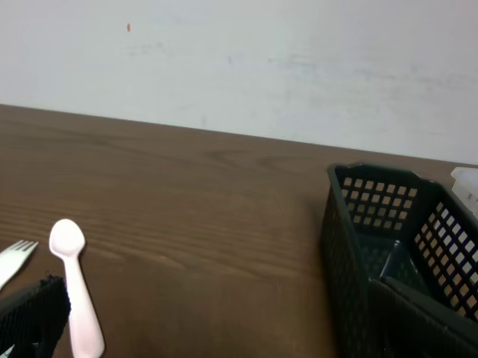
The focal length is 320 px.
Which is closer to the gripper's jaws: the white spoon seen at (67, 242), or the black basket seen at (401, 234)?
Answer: The white spoon
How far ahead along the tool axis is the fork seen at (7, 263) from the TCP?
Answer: 6.3 in
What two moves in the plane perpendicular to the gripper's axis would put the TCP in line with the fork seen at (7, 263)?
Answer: 7.5 in left, 5.0 in down
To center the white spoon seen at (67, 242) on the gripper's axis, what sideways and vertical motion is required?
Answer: 5.8 in left, 5.0 in down
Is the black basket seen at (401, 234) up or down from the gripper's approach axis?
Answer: Down
